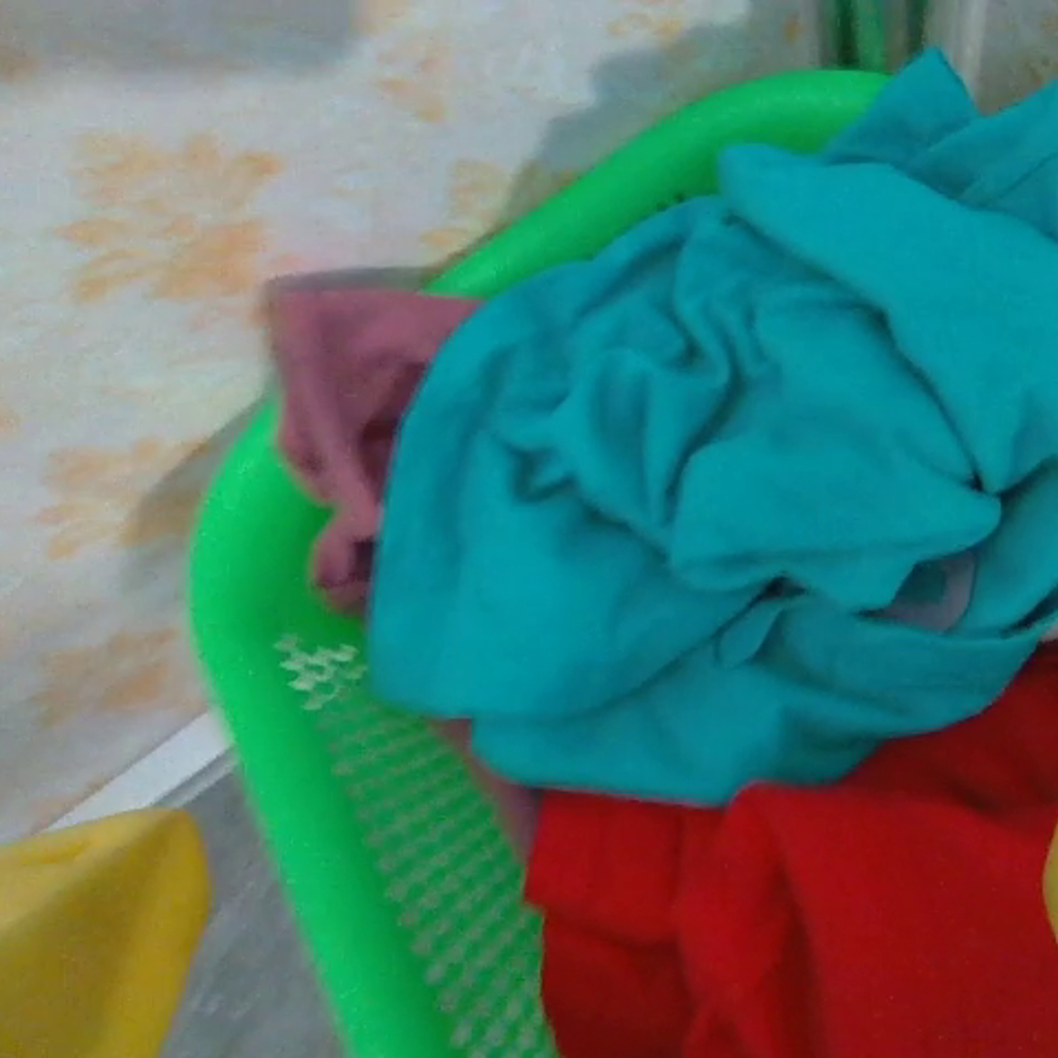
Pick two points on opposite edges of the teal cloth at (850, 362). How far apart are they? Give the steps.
True span ≈ 15.7 cm
Edges: (747, 145), (1004, 684)
Span in pixels = sqrt((1004 - 747)^2 + (684 - 145)^2) = 597 px
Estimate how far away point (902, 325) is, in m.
0.184
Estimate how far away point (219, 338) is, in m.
0.244
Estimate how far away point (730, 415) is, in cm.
23.2
